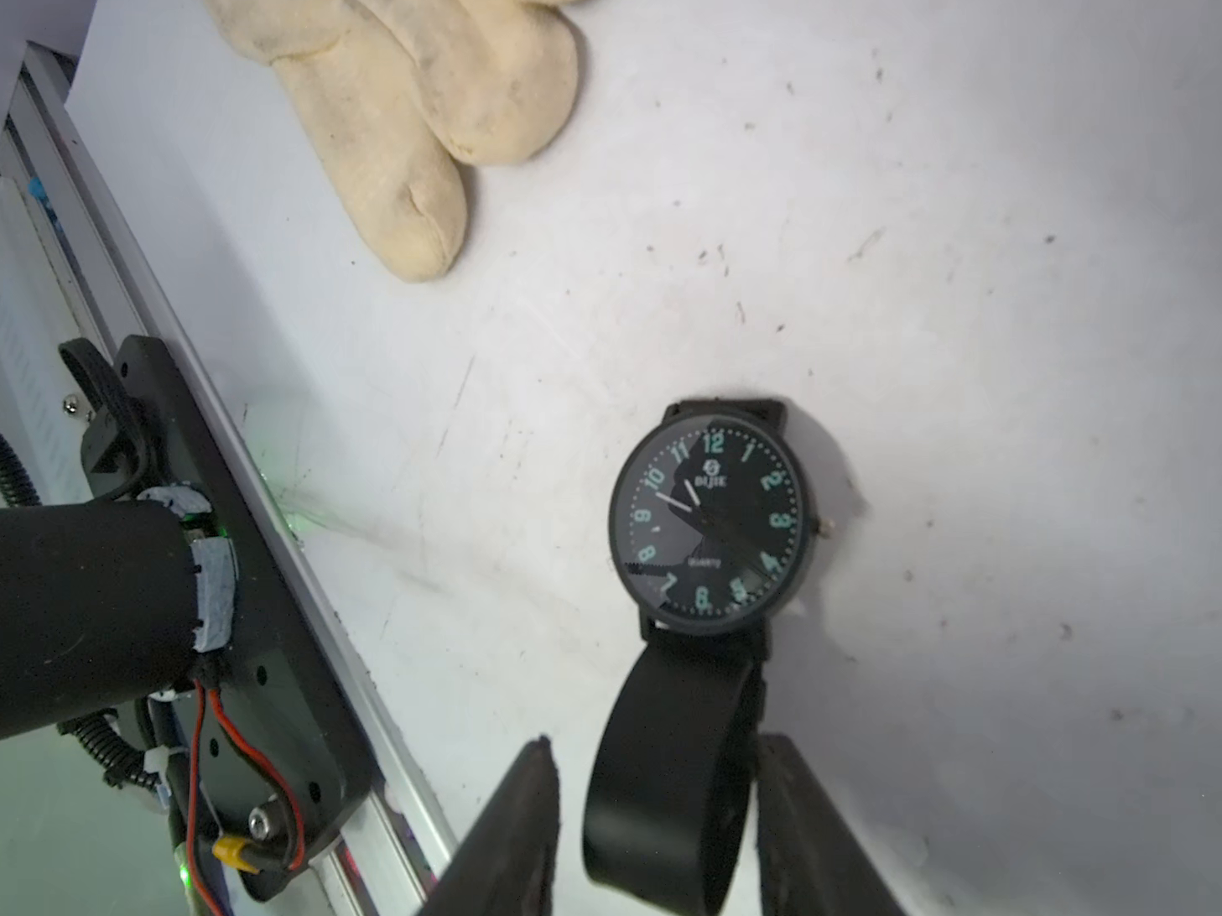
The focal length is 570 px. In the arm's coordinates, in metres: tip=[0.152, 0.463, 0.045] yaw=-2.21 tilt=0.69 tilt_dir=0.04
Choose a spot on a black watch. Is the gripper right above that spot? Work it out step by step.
Black watch: at (711, 523)
Going straight down, the gripper lands at: (654, 769)
Error right in the picture ≈ 0.005 m
Error up in the picture ≈ 0.037 m
Picture right, in the arm's axes = (cos(yaw), sin(yaw)) = (cos(-2.21), sin(-2.21)) = (-0.597, -0.803)
Picture up, in the arm's axes = (-sin(yaw), cos(yaw)) = (0.803, -0.597)
Move = error right × picture right + error up × picture up = 0.005 × (-0.597, -0.803) + 0.037 × (0.803, -0.597) = (0.027, -0.026) m
New position = tip + move = (0.152, 0.463) + (0.027, -0.026) = (0.179, 0.437) m
Distance to move = √(0.027² + (-0.026)²) = 0.037 m
Lined up (within 0.02 m)? 0.037 ≥ 0.02, so no
